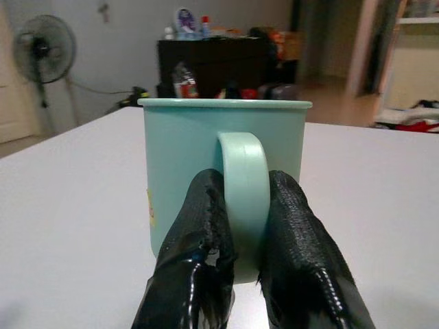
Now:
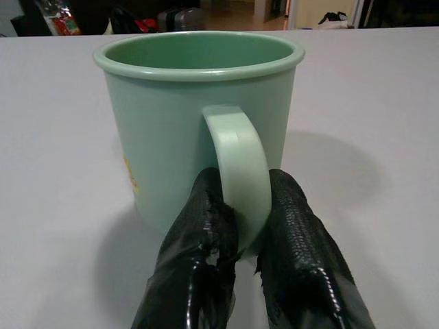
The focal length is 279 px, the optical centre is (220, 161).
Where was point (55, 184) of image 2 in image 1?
hidden
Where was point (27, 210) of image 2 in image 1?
hidden
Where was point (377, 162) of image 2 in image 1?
[395, 230]
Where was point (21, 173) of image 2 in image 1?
hidden
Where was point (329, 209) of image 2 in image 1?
[358, 245]
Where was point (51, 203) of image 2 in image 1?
hidden
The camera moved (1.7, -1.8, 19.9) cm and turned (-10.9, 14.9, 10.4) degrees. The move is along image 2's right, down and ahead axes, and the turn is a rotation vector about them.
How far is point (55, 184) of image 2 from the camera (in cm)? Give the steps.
Match in image 1: hidden, so can't triangulate
Depth ≈ 17.5 cm
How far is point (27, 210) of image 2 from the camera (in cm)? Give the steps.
Match in image 1: hidden, so can't triangulate
Depth ≈ 15.8 cm
